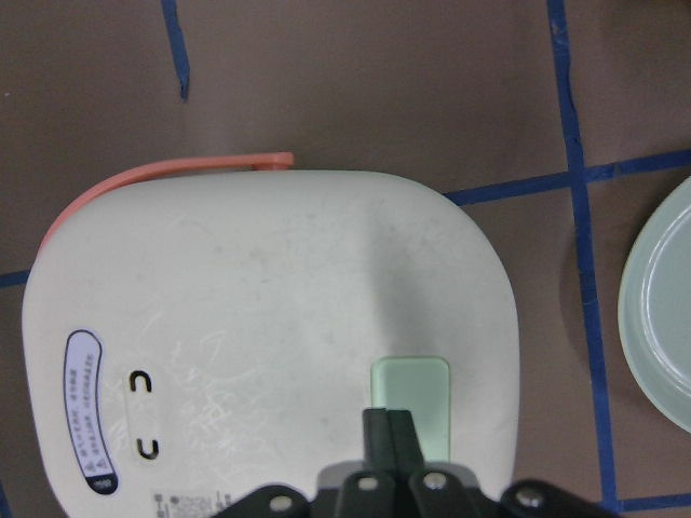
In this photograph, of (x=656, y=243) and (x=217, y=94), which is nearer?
(x=656, y=243)

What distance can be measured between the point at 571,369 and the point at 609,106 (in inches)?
6.94

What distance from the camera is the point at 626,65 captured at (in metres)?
0.31

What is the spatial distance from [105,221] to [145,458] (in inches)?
3.42

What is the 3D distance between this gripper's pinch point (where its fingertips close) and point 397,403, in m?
0.01

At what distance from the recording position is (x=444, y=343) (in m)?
0.17

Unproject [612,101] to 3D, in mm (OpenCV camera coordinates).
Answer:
(163, -96, 312)

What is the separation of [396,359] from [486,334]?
0.03 metres

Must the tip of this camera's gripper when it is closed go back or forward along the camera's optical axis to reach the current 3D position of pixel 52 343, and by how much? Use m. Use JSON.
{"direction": "forward", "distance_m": 0.021}

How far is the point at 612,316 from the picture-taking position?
33.6cm

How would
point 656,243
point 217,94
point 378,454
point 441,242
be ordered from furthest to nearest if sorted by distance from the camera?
point 217,94 > point 656,243 > point 441,242 > point 378,454

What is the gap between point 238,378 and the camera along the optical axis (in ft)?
0.56

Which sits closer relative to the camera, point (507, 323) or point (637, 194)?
point (507, 323)

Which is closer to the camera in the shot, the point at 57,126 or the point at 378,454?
the point at 378,454

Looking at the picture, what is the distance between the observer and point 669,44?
30.2 cm

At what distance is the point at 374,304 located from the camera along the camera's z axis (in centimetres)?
16.4

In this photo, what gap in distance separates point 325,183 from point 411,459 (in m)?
0.09

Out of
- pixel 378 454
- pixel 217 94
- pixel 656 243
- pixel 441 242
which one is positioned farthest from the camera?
pixel 217 94

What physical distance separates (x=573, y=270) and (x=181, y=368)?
0.26m

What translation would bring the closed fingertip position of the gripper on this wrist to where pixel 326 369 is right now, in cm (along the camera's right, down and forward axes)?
(-1.9, -2.2, 0.8)

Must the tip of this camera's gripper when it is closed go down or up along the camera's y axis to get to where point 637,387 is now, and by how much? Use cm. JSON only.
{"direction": "down", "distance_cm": 3.1}

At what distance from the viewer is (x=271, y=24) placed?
32.6 centimetres

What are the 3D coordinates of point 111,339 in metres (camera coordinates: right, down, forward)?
(-0.085, 0.030, 0.176)

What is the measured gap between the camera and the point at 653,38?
30.2cm

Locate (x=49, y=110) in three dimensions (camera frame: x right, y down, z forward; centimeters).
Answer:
(-21.5, -10.3, 35.3)

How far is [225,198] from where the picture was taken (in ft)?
0.56

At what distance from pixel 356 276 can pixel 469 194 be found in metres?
0.19
